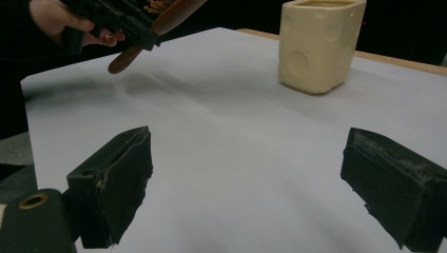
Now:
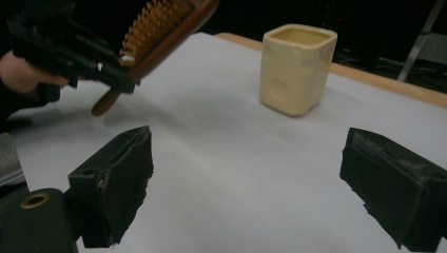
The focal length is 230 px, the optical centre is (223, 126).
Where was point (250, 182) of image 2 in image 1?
[265, 154]
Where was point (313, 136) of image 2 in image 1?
[338, 112]
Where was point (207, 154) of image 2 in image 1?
[219, 127]
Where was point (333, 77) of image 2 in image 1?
[360, 60]
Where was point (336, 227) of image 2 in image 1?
hidden
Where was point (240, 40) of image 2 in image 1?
[260, 33]
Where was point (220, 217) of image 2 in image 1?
[230, 186]
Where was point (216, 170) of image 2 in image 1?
[228, 141]
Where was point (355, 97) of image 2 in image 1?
[387, 77]
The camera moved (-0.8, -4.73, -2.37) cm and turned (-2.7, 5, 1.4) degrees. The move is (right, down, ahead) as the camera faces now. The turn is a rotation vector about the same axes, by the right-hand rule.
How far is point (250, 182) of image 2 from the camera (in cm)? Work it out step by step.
In image 1: (265, 154)
Lens distortion: small
Corrected for the turn = (265, 154) rotated by (2.7, -5, -1.4) degrees = (245, 142)
Disparity in y = 142 − 182 = -40 px
Pixels from centre = 142 − 126 = 16 px
Depth = (focal length × move down − pixels from centre × move ahead) / disparity = (230 × (-4.73) − 16 × (-2.37)) / (-40) = (-1087.9 − (-37.92)) / (-40) = -1049.98 / (-40) = 26.2 cm
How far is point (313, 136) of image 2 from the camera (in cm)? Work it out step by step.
In image 1: (338, 112)
Lens distortion: small
Corrected for the turn = (338, 112) rotated by (2.7, -5, -1.4) degrees = (314, 99)
Disparity in y = 99 − 136 = -37 px
Pixels from centre = 99 − 126 = -27 px
Depth = (focal length × move down − pixels from centre × move ahead) / disparity = (230 × (-4.73) − (-27) × (-2.37)) / (-37) = (-1087.9 − 63.99) / (-37) = -1151.89 / (-37) = 31.1 cm
